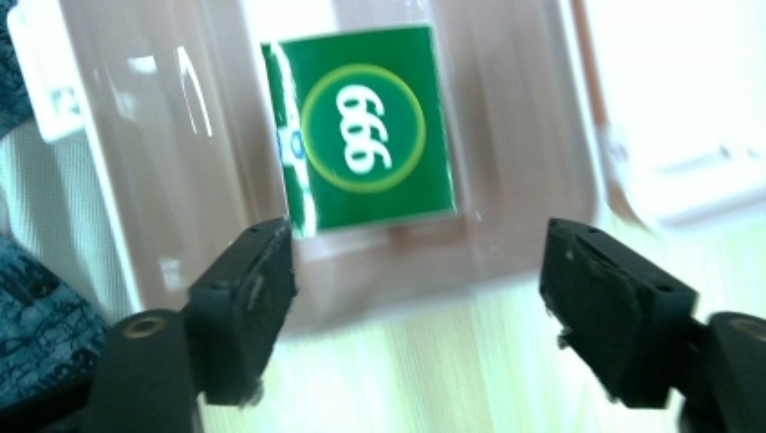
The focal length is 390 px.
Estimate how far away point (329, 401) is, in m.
0.26
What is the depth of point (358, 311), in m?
0.26
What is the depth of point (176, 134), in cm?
24.3
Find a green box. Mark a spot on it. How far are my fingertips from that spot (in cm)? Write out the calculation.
Where the fingertips would meet: at (413, 239), depth ≈ 11.2 cm
Green box: at (354, 80), depth ≈ 14.9 cm
Ahead = object depth - fingertip depth = 14.9 - 11.2 = 3.7 cm
Right of the fingertips ≈ -1.9 cm
Down from the fingertips ≈ -5.8 cm
Straight-line distance = √(ahead² + right² + down²) = √(3.7² + (-1.9)² + (-5.8)²) = 7.1 cm
